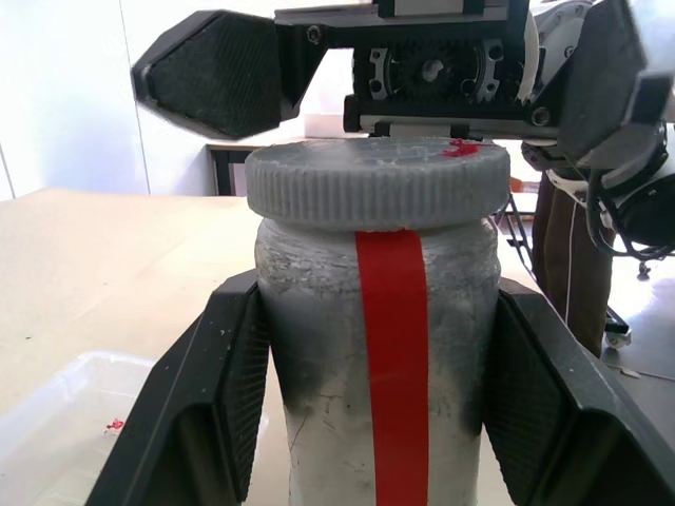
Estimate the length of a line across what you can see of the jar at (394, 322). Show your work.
Real span ≈ 4.0 cm
Edge pixels: (269, 322), (492, 322)
Span in the image = 492 − 269 = 223 px
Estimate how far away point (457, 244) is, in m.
0.066
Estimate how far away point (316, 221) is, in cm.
6.4
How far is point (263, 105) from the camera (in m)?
0.109
